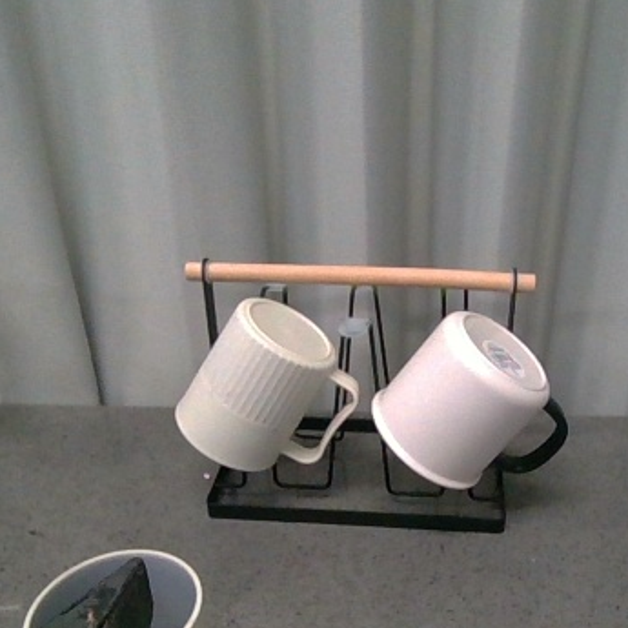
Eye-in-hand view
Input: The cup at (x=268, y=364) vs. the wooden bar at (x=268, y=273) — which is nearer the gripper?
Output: The cup
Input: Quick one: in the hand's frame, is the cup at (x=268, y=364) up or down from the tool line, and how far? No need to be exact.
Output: Down by 13 centimetres
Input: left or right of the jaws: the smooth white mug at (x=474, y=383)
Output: Right
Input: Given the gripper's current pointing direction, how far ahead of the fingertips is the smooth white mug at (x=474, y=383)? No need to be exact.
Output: About 32 centimetres
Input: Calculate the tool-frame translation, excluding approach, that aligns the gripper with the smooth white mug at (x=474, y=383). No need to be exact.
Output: Right by 5 centimetres, down by 14 centimetres
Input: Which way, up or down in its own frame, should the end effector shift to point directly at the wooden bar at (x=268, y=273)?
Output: Down
